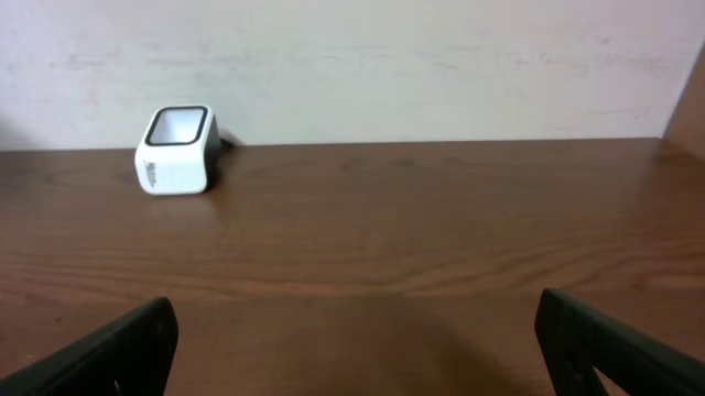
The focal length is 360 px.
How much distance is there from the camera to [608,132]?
0.608 metres

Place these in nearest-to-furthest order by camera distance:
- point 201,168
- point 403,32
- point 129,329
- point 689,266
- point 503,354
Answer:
point 129,329 → point 503,354 → point 689,266 → point 201,168 → point 403,32

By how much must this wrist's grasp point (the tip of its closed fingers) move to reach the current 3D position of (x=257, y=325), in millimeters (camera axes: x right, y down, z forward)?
(-75, 70, 197)

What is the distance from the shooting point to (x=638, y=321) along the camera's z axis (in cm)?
28.8

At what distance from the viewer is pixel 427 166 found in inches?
21.01

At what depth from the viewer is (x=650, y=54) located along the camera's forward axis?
1.781 ft

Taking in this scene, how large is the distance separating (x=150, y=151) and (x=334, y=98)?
10.92 inches

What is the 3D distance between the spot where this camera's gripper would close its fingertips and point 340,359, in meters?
0.190

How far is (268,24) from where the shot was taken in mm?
515

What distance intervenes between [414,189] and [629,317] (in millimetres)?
258

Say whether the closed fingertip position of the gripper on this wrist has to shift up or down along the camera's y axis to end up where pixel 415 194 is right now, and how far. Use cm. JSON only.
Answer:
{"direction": "up", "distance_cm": 3.8}

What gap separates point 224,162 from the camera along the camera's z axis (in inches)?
21.99

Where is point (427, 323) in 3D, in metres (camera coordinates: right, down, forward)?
(0.064, 0.104, 0.290)

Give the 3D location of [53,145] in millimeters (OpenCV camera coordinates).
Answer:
(-508, -88, 607)

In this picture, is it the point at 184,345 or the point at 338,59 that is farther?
the point at 338,59

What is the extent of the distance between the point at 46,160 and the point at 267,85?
1.253 feet

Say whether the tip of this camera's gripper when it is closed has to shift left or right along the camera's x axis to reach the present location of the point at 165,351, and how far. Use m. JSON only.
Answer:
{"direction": "left", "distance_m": 0.045}

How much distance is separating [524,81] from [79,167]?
27.84 inches

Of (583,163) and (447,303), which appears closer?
(447,303)

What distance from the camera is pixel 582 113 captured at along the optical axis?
23.23 inches

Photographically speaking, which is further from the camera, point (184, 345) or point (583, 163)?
point (583, 163)

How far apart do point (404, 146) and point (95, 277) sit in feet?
1.482

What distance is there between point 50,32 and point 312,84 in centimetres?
38.7

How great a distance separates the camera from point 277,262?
356 millimetres

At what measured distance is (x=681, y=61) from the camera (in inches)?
21.59

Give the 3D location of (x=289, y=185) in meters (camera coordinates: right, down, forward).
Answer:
(-0.082, -0.016, 0.489)

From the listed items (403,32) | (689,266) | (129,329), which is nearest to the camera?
(129,329)
